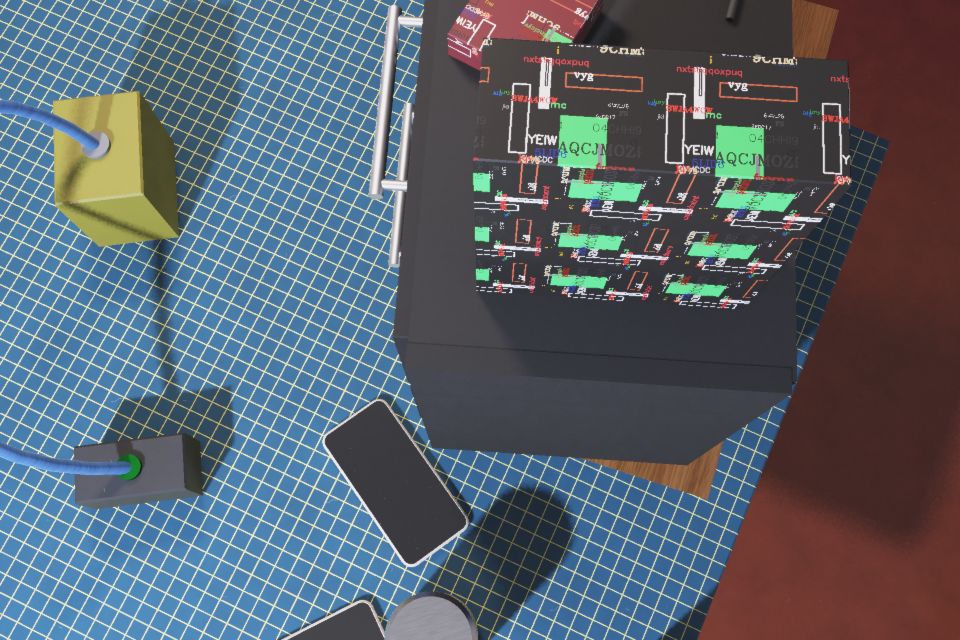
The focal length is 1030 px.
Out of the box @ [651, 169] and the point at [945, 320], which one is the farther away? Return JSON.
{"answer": "point at [945, 320]"}

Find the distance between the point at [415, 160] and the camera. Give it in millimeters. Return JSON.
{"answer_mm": 694}

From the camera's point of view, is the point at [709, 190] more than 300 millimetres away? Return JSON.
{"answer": true}

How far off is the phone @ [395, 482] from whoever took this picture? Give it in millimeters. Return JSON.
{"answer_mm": 947}

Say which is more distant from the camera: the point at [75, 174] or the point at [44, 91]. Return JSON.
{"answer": "point at [44, 91]"}

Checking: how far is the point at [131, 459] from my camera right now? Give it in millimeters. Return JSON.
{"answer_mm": 902}

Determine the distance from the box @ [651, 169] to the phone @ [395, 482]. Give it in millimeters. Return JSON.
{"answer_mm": 559}

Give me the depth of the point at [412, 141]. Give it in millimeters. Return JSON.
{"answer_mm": 698}

